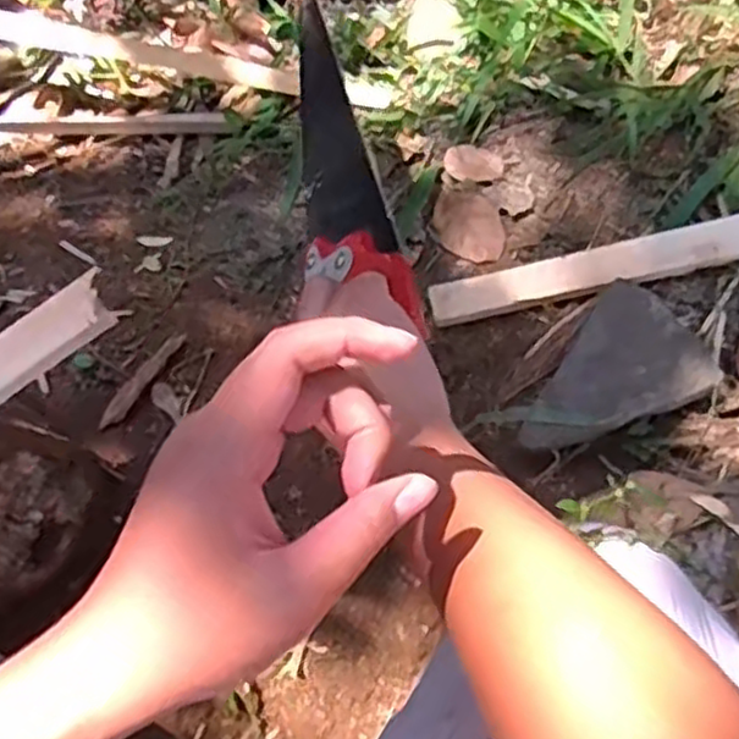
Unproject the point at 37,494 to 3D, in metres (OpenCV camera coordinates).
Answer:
(-0.254, 0.095, 0.658)

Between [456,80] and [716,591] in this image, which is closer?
[716,591]

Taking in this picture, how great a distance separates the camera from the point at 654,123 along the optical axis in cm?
81.1

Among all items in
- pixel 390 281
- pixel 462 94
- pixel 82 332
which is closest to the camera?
pixel 390 281

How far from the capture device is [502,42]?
936 mm

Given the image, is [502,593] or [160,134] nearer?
[502,593]

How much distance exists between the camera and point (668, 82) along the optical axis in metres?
0.847

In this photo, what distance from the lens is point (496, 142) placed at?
2.971 feet

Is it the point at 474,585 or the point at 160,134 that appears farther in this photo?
the point at 160,134

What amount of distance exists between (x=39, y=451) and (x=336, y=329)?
0.457 m

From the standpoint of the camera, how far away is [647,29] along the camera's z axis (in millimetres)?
872

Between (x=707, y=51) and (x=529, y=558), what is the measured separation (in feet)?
2.282

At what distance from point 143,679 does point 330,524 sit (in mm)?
80

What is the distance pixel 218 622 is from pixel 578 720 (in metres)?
0.126

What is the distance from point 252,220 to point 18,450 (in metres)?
0.369

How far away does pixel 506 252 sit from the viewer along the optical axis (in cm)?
82.8

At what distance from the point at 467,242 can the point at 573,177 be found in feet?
0.413

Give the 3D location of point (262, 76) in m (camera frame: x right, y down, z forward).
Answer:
(-0.132, -0.361, 1.043)

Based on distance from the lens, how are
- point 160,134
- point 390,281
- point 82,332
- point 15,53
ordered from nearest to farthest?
point 390,281 → point 82,332 → point 160,134 → point 15,53

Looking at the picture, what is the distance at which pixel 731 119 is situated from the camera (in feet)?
2.634

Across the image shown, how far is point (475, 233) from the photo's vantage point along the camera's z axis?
84.7 centimetres

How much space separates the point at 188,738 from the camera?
0.752 m

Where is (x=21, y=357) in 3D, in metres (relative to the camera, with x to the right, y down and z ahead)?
(-0.248, -0.009, 0.613)
